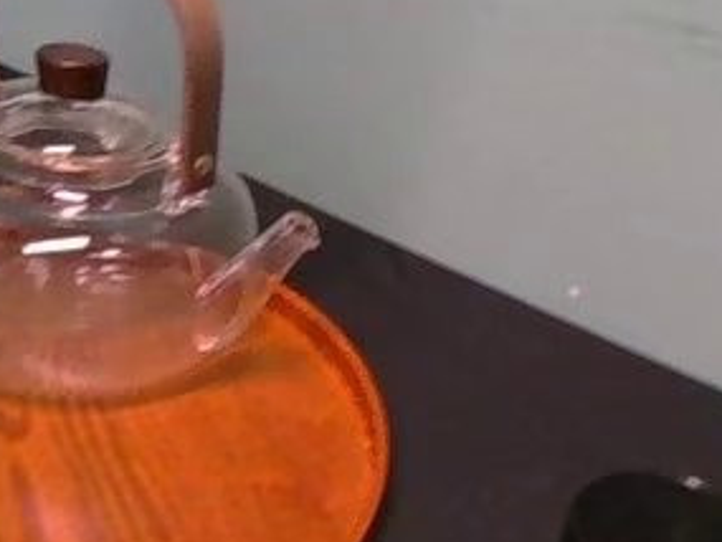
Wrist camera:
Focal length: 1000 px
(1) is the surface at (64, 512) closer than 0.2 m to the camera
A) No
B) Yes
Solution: A) No
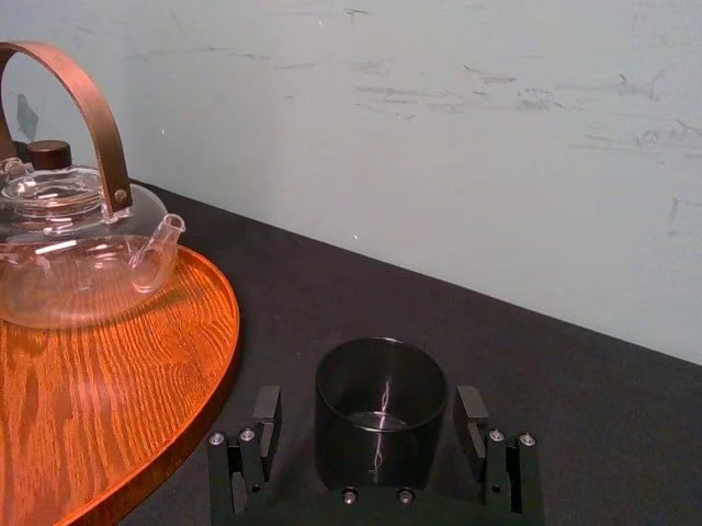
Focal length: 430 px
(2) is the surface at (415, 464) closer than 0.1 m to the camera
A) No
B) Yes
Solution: A) No
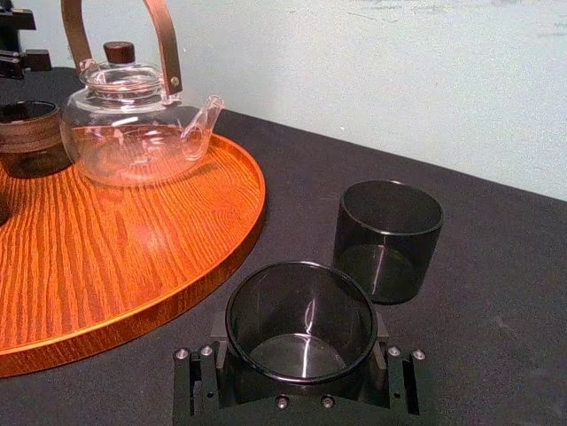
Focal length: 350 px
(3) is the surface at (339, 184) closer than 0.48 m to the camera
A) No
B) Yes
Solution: B) Yes
